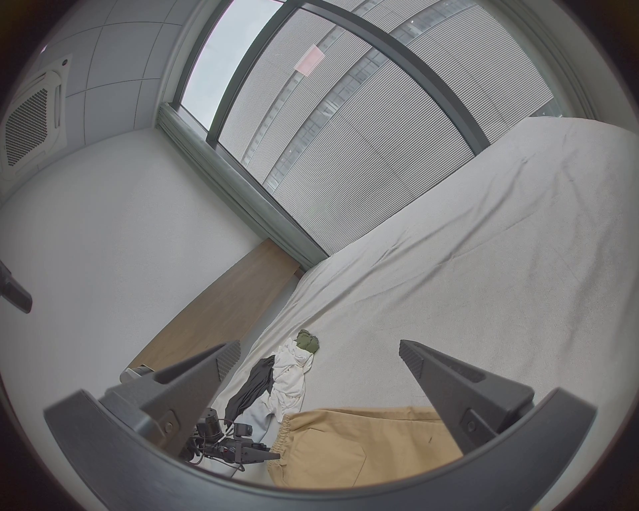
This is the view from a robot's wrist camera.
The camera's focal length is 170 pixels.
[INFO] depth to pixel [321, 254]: 143.8 cm
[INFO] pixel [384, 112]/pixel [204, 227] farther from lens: pixel [204, 227]
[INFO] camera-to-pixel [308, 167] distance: 118.8 cm
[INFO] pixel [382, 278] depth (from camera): 56.0 cm
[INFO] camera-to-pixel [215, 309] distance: 97.0 cm
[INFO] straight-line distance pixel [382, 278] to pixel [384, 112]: 99.1 cm
